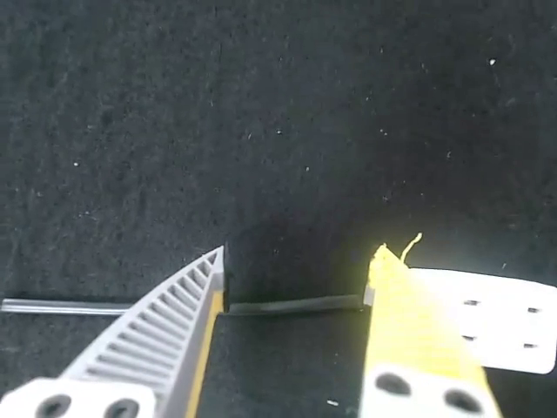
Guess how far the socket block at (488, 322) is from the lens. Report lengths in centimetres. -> roughly 13.3 centimetres
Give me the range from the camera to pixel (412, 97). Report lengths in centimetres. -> roughly 15.7 centimetres
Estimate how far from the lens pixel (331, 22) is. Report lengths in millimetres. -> roughly 157 millimetres
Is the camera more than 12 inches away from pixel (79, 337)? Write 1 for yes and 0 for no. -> 0
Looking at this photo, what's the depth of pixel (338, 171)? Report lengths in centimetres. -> roughly 15.2 centimetres
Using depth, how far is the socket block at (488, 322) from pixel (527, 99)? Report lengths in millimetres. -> roughly 92 millimetres
